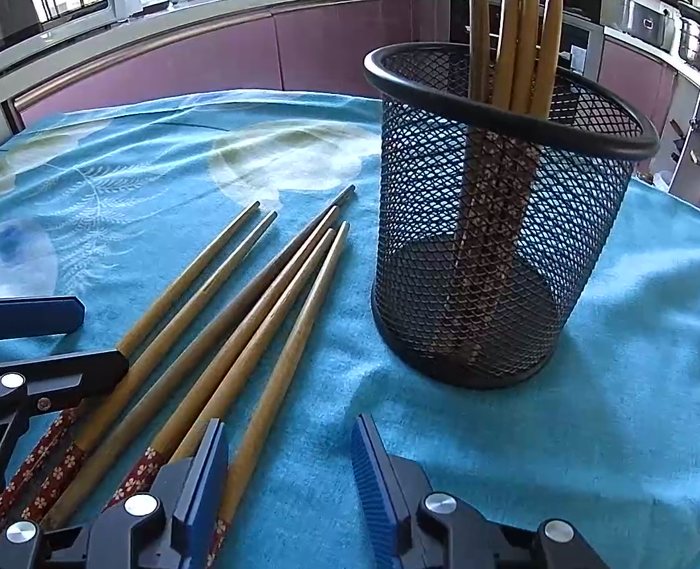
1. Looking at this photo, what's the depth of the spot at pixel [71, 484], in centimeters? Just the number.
10.2
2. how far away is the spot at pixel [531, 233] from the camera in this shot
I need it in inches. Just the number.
3.9
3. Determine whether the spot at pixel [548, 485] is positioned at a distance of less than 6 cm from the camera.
no
